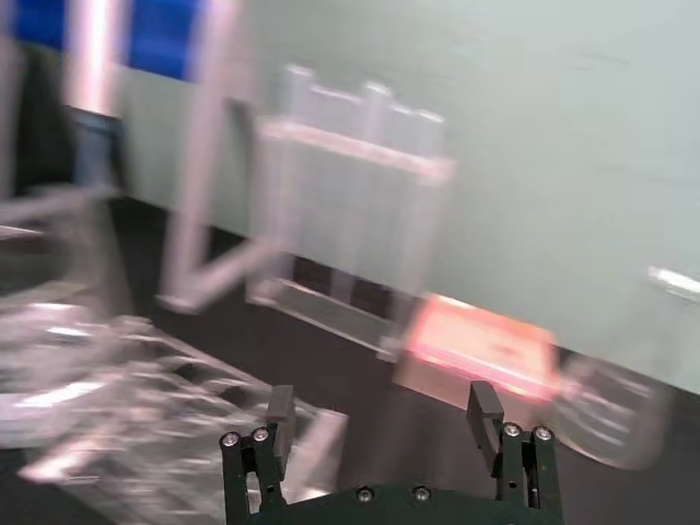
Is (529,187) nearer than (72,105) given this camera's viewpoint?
No

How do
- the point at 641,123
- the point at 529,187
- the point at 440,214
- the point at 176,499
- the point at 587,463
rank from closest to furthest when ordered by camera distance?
the point at 176,499 < the point at 587,463 < the point at 641,123 < the point at 529,187 < the point at 440,214

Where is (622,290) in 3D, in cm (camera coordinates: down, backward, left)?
(4.7, -73.9, -47.3)

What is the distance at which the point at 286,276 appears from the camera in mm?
496

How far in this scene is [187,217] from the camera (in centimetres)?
39.2

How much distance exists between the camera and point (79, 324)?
327 millimetres

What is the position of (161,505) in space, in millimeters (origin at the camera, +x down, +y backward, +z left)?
(147, -258, 114)

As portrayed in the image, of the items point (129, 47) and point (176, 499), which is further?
point (129, 47)

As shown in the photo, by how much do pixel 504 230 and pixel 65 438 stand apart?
2.265 feet

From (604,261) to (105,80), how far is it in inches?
29.75

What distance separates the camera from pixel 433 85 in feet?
2.267

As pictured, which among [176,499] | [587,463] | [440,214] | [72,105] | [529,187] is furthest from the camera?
[440,214]

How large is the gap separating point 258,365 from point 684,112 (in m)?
0.661

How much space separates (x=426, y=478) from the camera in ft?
1.007

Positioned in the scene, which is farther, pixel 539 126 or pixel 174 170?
pixel 174 170

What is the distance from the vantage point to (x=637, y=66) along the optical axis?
58.9cm

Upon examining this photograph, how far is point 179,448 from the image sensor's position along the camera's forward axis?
11.39 inches

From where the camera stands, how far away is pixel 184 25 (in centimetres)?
36.2

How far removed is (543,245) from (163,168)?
2.711 feet

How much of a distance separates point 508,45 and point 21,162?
760 mm

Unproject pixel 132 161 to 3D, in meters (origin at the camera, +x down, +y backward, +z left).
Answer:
(-0.241, -1.012, 0.511)

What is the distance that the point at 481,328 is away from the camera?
0.386m

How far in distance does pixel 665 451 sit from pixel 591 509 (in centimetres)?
11.5
